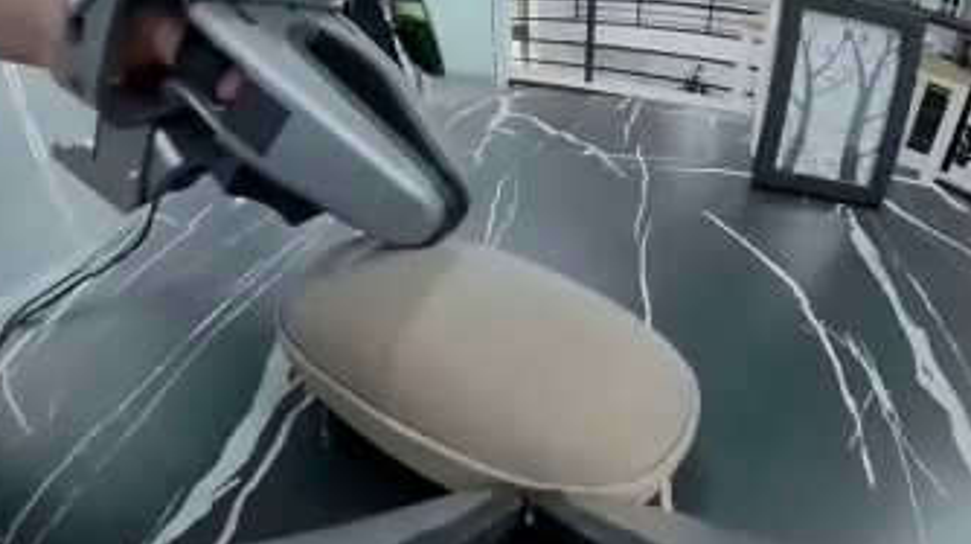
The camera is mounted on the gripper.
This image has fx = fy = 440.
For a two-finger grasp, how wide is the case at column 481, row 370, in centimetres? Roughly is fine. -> 7 centimetres
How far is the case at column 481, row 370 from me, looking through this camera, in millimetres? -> 126 millimetres
